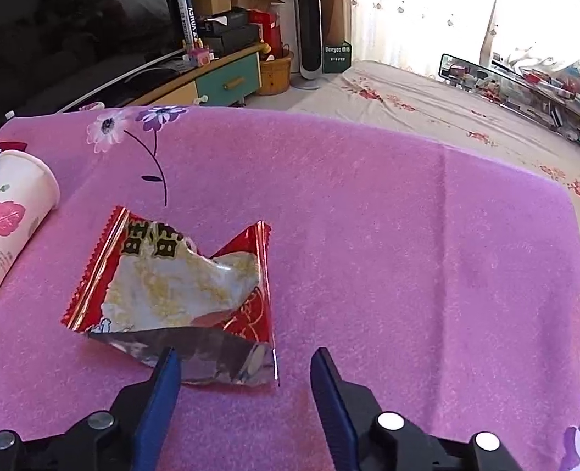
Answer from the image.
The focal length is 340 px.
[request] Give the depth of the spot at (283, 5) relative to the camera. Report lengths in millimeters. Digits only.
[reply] 1824
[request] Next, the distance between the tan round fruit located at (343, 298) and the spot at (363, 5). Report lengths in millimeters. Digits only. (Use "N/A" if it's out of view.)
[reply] N/A
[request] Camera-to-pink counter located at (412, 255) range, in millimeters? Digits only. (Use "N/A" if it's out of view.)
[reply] 179
